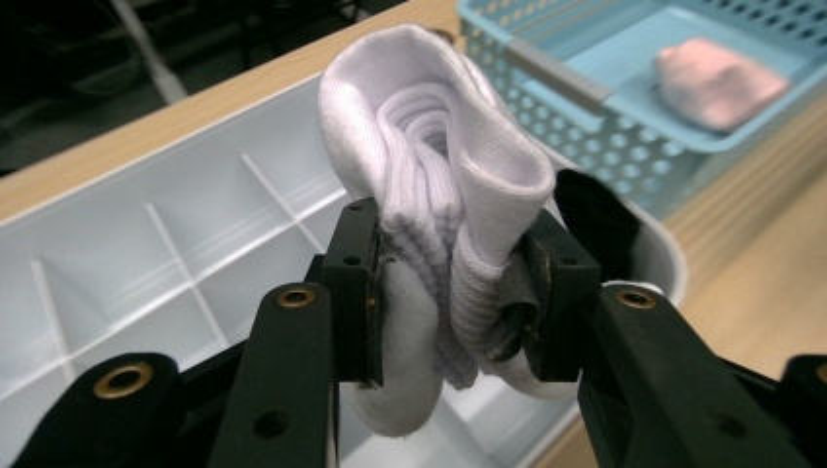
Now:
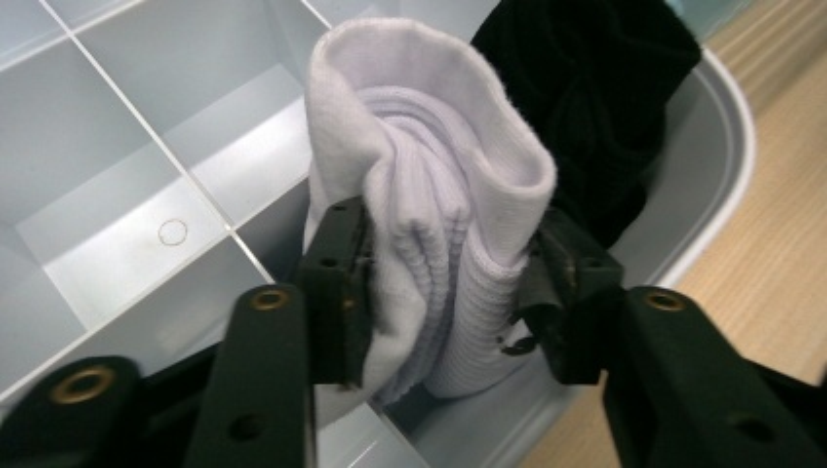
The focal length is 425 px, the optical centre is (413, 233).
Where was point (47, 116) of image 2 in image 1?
[274, 261]
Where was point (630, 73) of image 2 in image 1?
[606, 234]
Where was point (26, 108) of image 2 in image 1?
[267, 257]
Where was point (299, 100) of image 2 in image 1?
hidden
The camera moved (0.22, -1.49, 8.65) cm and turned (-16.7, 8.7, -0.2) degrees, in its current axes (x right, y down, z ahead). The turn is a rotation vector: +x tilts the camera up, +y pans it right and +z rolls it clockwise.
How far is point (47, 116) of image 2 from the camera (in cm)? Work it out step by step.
Same point in image 1: (274, 261)
Lens distortion: small
With the camera's turn undone = (274, 261) rotated by (16.7, -8.7, 0.2) degrees = (193, 132)
Disparity in x = 193 - 47 = 146 px
Pixels from centre = 193 - 413 = -220 px
Depth = (focal length * move right - pixels from centre * move ahead) / disparity = (425 * 0.22 - (-220) * 8.65) / 146 = (93.5 - (-1903)) / 146 = 1996.5 / 146 = 13.7 cm
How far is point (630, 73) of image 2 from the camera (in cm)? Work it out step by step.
Same point in image 1: (606, 234)
Lens distortion: small
With the camera's turn undone = (606, 234) rotated by (16.7, -8.7, 0.2) degrees = (539, 110)
Disparity in x = 539 - 630 = -91 px
Pixels from centre = 539 - 413 = 126 px
Depth = (focal length * move right - pixels from centre * move ahead) / disparity = (425 * 0.22 - 126 * 8.65) / (-91) = (93.5 - 1089.9) / (-91) = -996.4 / (-91) = 10.9 cm
